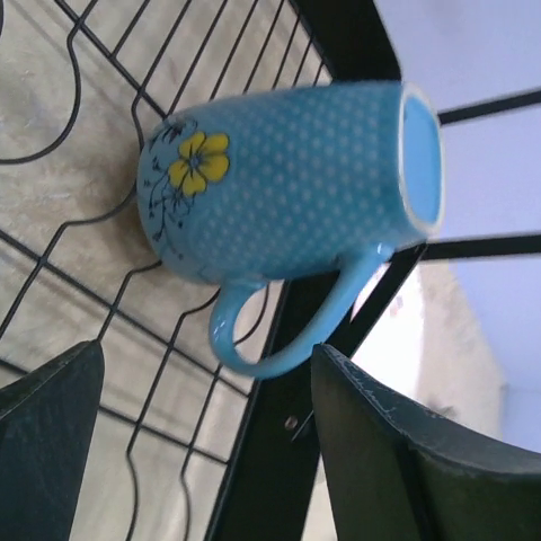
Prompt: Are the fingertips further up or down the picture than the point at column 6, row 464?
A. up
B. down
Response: A

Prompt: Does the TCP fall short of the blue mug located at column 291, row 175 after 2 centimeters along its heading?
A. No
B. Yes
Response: B

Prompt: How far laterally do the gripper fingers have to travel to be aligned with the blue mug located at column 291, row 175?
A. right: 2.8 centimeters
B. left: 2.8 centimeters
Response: A

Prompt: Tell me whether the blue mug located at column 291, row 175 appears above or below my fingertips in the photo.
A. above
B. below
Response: A

